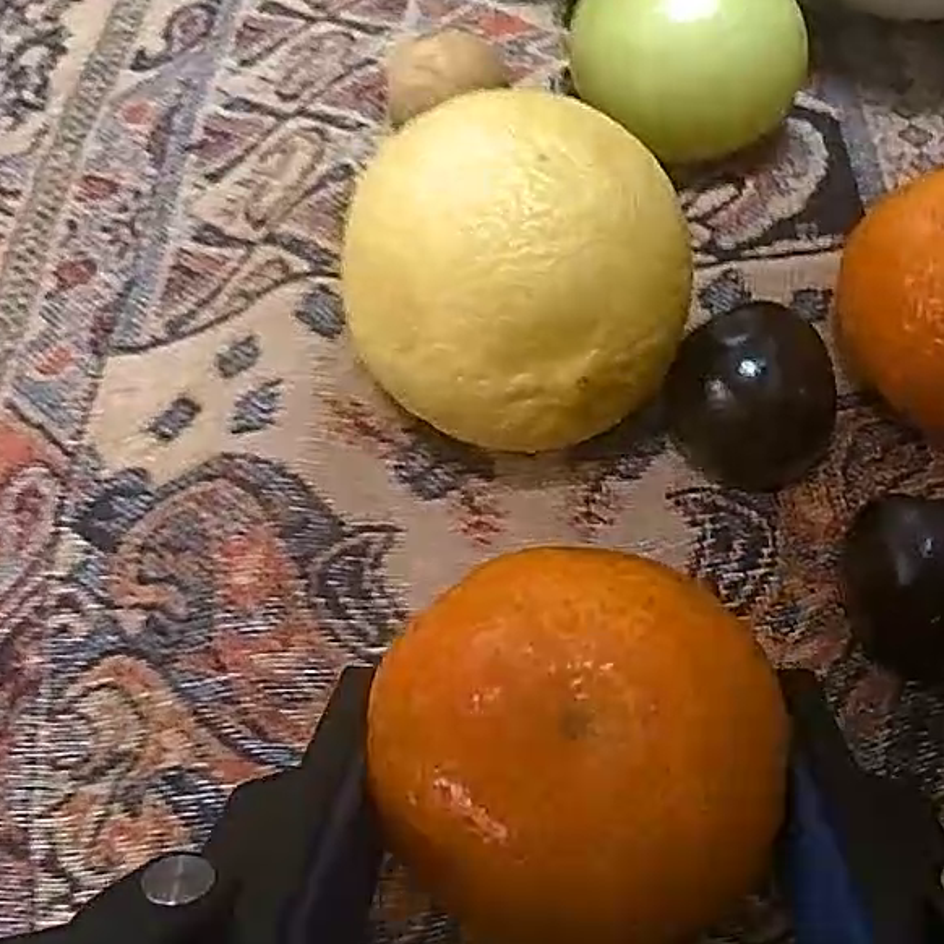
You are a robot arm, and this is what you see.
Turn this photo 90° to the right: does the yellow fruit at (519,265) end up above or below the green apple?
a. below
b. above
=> b
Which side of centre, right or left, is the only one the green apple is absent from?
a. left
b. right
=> a
